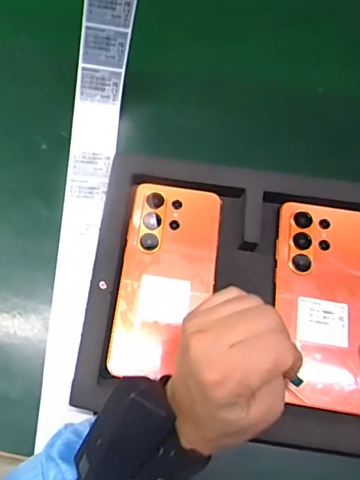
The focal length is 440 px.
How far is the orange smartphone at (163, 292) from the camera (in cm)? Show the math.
Edges: (182, 188), (151, 377)
Real span across the line of sight ≈ 16.2 cm
Span in pixels = √((182 − 151)² + (377 − 188)²) = 192 px
Depth = focal length × real span ÷ span in pixels = 440 × 16.2 ÷ 192 = 37.1 cm
